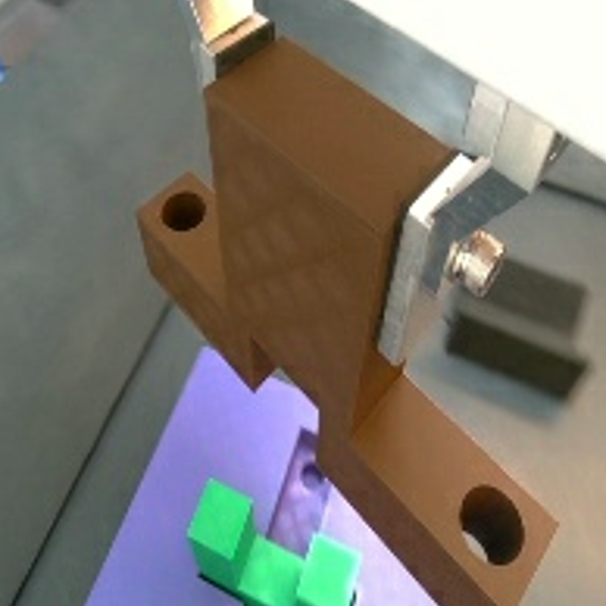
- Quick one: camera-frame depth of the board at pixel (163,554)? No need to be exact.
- 0.33 m, roughly.
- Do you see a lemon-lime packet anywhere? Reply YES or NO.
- NO
